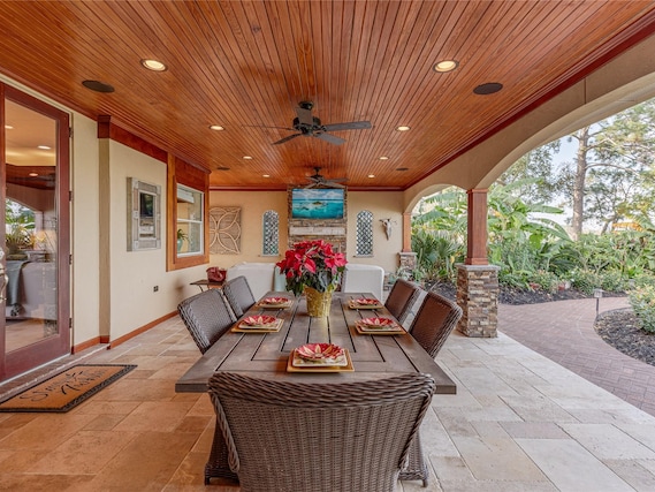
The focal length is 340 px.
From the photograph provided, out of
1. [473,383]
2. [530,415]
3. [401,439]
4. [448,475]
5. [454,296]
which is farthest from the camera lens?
[454,296]

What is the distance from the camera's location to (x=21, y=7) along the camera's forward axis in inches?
83.6

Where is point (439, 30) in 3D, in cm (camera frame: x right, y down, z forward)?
(76, -147, 236)

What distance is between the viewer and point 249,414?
102 centimetres

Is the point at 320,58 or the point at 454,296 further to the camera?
the point at 454,296

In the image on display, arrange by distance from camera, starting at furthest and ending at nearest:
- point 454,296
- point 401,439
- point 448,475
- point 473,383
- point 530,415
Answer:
point 454,296, point 473,383, point 530,415, point 448,475, point 401,439

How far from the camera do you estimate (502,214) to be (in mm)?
7817

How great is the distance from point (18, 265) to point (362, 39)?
11.9ft

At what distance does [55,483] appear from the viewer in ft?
6.15

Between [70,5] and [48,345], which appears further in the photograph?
[48,345]

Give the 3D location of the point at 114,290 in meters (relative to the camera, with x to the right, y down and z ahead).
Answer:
(-2.66, 0.56, 4.24)

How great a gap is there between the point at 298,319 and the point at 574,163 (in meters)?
12.1

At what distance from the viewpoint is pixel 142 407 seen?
273 centimetres

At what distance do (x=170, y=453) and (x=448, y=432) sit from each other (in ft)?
6.14

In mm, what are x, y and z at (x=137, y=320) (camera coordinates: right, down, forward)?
(-2629, 1033, 4698)

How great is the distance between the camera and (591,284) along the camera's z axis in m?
8.11

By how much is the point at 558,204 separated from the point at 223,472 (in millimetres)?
12675

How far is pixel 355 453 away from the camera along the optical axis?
1.09 meters

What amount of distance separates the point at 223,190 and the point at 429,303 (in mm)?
8208

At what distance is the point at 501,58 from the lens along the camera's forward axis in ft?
8.87

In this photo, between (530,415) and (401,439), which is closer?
(401,439)

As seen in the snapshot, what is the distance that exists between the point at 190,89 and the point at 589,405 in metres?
4.52

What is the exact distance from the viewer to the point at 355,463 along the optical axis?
1104mm
